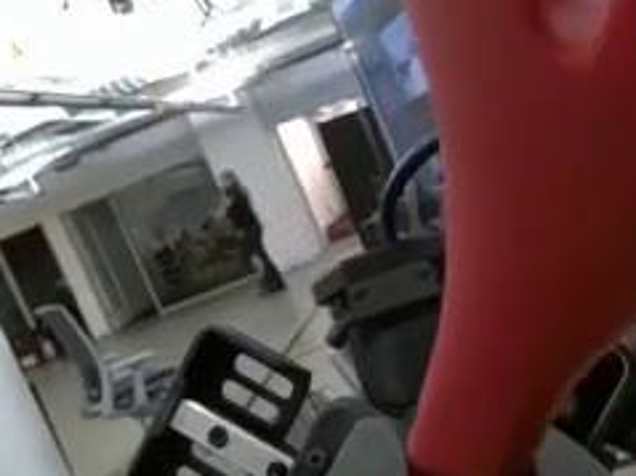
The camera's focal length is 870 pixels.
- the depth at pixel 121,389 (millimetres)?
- about 4407 mm
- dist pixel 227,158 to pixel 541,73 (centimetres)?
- about 519 cm
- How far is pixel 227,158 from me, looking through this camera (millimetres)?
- about 5213 mm
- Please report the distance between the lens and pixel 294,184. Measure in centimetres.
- about 526 cm
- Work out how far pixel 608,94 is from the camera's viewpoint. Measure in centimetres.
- about 7 cm
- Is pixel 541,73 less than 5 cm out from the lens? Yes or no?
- no
